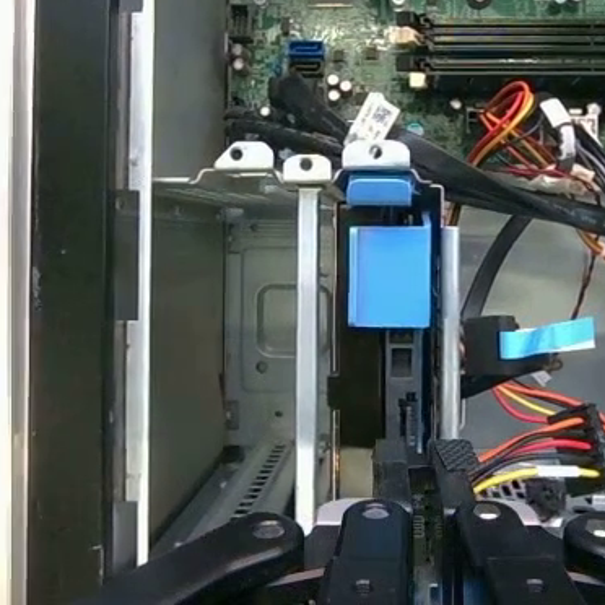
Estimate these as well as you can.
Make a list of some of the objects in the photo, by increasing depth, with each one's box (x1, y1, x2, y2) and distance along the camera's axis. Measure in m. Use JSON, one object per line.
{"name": "blue plastic latch", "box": [499, 317, 595, 359], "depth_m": 0.161}
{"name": "blue plastic latch", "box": [346, 174, 413, 207], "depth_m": 0.163}
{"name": "blue plastic latch", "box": [348, 226, 433, 329], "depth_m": 0.167}
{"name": "black cable bundle", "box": [462, 216, 532, 320], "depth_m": 0.280}

